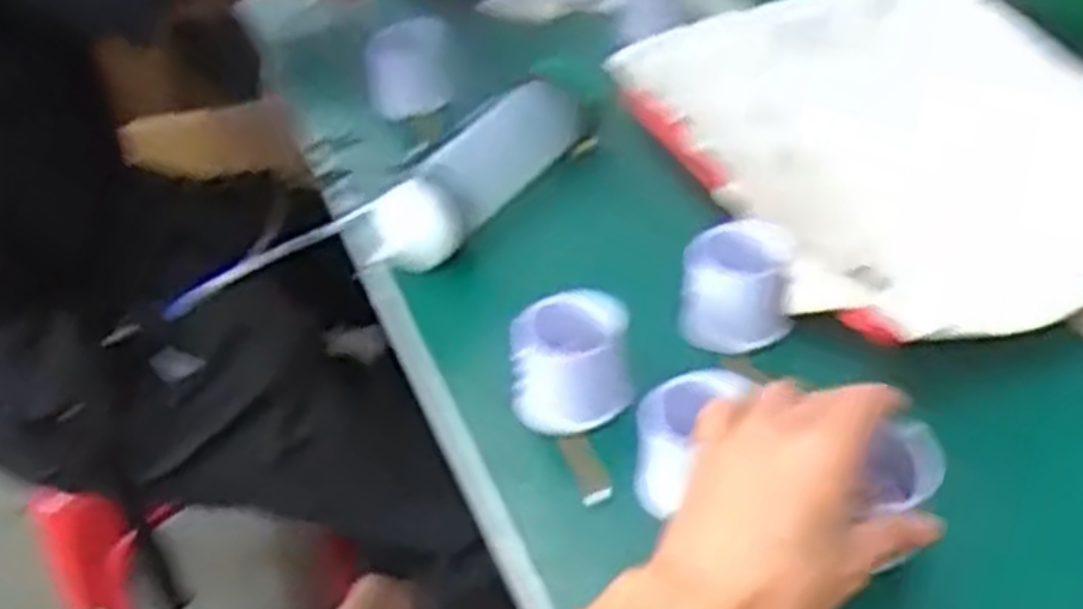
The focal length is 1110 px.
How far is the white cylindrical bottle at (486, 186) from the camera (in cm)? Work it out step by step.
Edges: (372, 263), (565, 90)
Physical size ≈ 16.8 cm
Size in pixels = √((565 − 372)² + (263 − 90)²) = 259 px
Distance from the camera = focal length × physical size / size in pixels = 1110 × 16.8 / 259 = 72.0 cm
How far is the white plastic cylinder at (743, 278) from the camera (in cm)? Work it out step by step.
Edges: (735, 220), (735, 354)
Physical size ≈ 7.6 cm
Size in pixels = 354 − 220 = 134 px
Distance from the camera = focal length × physical size / size in pixels = 1110 × 7.6 / 134 = 63.0 cm
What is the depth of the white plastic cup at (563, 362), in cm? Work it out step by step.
Edges: (571, 290), (571, 435)
Physical size ≈ 7.7 cm
Size in pixels = 435 − 290 = 145 px
Distance from the camera = focal length × physical size / size in pixels = 1110 × 7.7 / 145 = 58.9 cm
